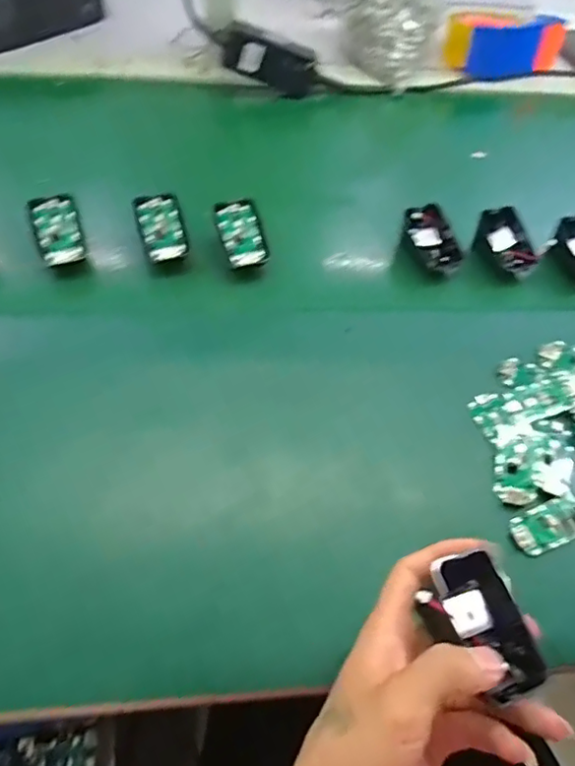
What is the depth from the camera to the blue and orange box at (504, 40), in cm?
78.7
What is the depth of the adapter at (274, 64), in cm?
69.5
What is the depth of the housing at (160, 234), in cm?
52.6
